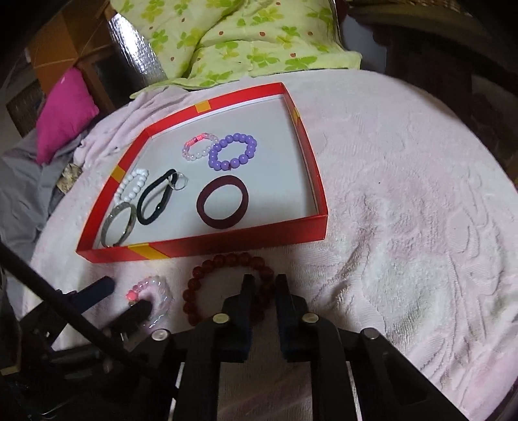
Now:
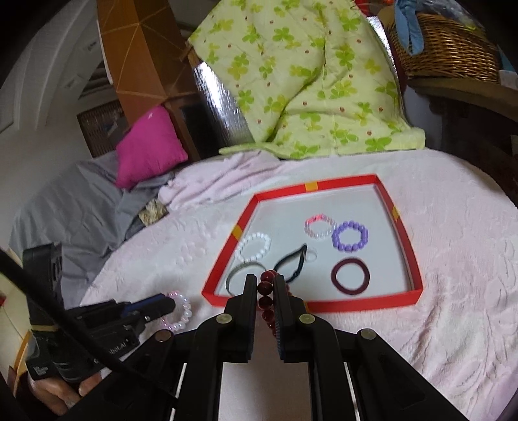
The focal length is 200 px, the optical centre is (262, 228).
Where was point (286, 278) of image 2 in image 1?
[146, 216]
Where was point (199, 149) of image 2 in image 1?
[115, 101]
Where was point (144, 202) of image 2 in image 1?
[61, 170]
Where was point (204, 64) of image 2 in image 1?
[118, 15]
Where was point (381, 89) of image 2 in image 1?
[313, 14]
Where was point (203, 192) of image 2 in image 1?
[109, 142]
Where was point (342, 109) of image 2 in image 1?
[262, 34]
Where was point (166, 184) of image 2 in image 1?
[79, 144]
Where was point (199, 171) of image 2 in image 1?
[108, 122]
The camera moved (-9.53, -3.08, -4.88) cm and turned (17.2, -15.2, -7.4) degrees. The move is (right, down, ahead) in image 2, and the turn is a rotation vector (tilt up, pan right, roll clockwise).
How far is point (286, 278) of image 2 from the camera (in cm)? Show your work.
Same point in image 1: (146, 216)
Lens distortion: too large to triangulate
Estimated depth ≈ 25.2 cm
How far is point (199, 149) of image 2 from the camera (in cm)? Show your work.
Same point in image 1: (115, 101)
Lens distortion: too large to triangulate
Estimated depth ≈ 97.3 cm
